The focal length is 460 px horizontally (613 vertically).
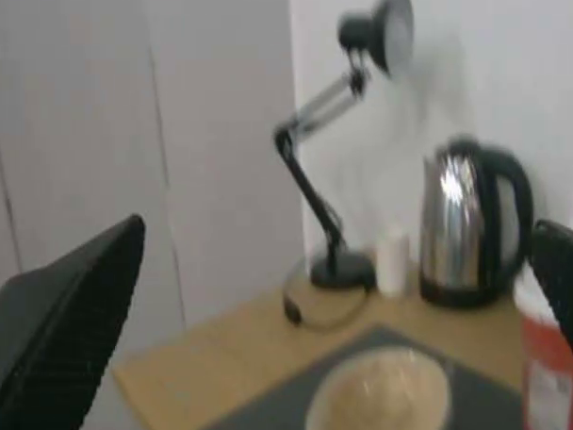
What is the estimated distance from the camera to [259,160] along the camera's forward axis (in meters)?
1.372

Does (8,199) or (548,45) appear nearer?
(548,45)

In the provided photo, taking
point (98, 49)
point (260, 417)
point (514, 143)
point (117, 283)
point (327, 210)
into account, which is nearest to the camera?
point (117, 283)

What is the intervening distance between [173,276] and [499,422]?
3.228 feet

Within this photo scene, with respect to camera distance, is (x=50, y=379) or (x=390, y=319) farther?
(x=390, y=319)

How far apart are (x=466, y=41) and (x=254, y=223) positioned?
2.410 feet

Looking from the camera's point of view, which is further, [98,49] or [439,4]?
[98,49]

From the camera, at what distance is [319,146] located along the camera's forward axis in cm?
131.4

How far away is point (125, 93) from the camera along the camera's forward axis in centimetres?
121.9

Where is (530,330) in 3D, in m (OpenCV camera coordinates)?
(0.236, 0.084, 0.433)

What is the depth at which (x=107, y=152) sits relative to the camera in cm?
122.8

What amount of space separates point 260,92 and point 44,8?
22.10 inches

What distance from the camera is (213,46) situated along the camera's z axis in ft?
4.172

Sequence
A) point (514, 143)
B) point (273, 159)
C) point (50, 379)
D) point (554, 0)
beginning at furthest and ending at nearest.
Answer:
point (273, 159)
point (514, 143)
point (554, 0)
point (50, 379)

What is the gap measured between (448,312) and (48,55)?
3.381 feet

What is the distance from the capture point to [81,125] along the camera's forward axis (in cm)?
119.3

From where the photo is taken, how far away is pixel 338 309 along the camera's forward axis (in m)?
0.904

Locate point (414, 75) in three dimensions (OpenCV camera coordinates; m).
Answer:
(0.282, -0.231, 1.010)

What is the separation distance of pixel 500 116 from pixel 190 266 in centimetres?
89.3

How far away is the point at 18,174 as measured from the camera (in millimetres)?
1157

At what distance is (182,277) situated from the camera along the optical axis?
136.4 centimetres

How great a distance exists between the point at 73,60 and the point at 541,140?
42.06 inches

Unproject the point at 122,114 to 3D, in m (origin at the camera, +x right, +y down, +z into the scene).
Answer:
(-0.432, -0.199, 1.224)
